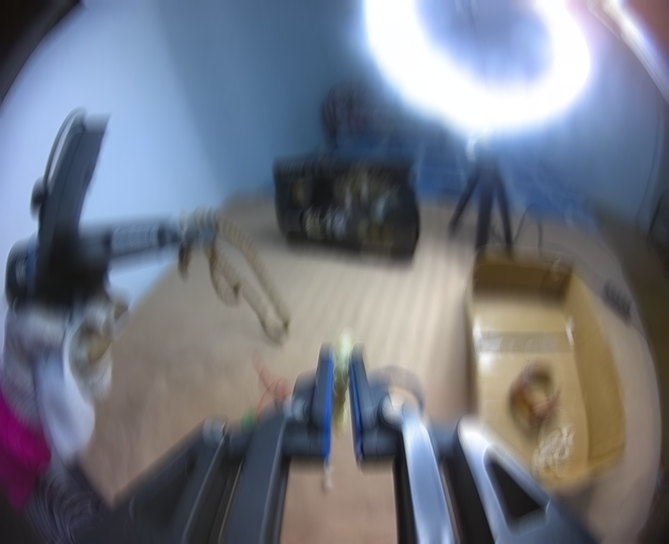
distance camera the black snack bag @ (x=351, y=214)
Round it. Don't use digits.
thirty-eight centimetres
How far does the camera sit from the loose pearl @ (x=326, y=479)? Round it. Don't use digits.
nineteen centimetres
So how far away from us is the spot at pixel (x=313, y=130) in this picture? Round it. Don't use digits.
ninety-five centimetres
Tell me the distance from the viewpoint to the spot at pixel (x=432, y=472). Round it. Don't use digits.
five centimetres
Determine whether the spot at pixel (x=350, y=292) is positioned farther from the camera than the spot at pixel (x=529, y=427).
yes
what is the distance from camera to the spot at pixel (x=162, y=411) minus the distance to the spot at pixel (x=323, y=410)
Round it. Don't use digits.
nineteen centimetres
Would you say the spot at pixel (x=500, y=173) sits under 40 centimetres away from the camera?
yes
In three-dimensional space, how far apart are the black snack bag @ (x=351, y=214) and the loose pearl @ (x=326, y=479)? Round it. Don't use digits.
thirty-five centimetres
